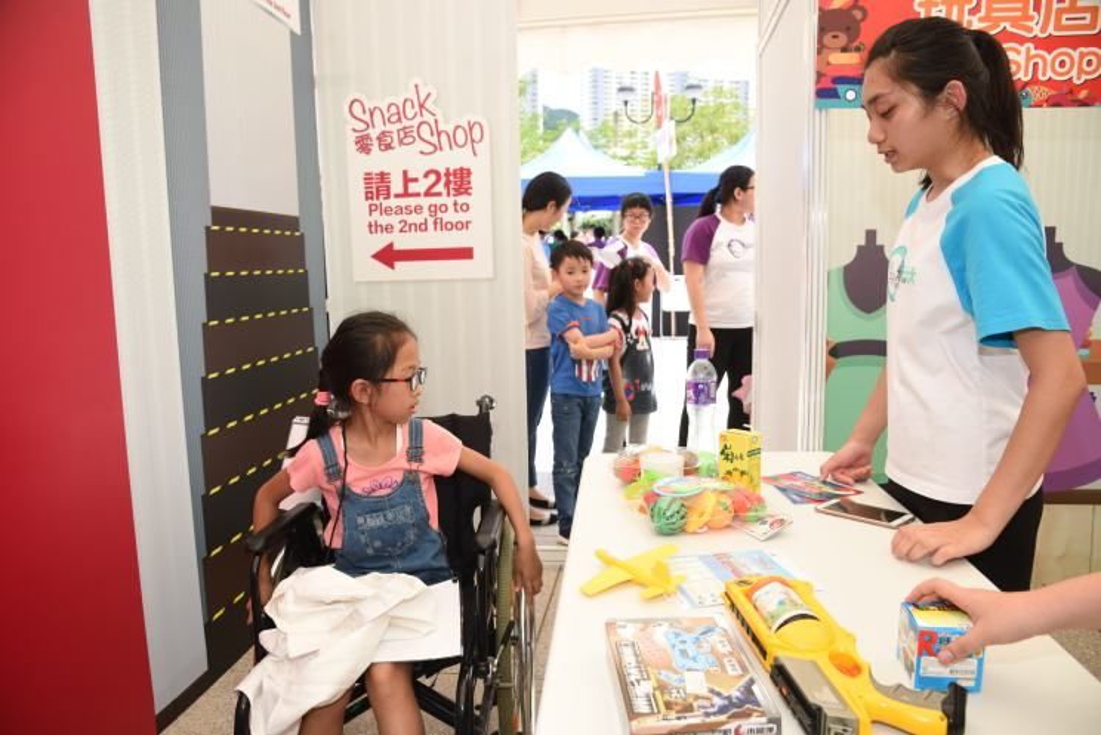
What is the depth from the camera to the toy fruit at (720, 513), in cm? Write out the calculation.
Edges: (725, 494), (715, 530)
Real size across the line of sight ≈ 6.4 cm
Size in pixels = √((725 − 715)² + (530 − 494)²) = 37 px
Focal length ≈ 750 px
Distance from the camera = focal length × real size / size in pixels = 750 × 6.4 / 37 = 129.7 cm
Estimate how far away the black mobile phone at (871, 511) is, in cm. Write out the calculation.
Edges: (824, 503), (910, 522)
Real size across the line of sight ≈ 15.5 cm
Size in pixels = √((910 − 824)² + (522 − 503)²) = 88 px
Distance from the camera = focal length × real size / size in pixels = 750 × 15.5 / 88 = 132.1 cm
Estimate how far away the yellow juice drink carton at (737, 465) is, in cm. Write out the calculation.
Edges: (741, 430), (741, 487)
Real size across the line of sight ≈ 10.8 cm
Size in pixels = 487 − 430 = 57 px
Distance from the camera = focal length × real size / size in pixels = 750 × 10.8 / 57 = 142.1 cm
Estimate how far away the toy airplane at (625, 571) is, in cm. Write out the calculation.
Edges: (581, 586), (683, 579)
Real size across the line of sight ≈ 14.6 cm
Size in pixels = √((683 − 581)² + (586 − 579)²) = 102 px
Distance from the camera = focal length × real size / size in pixels = 750 × 14.6 / 102 = 107.4 cm
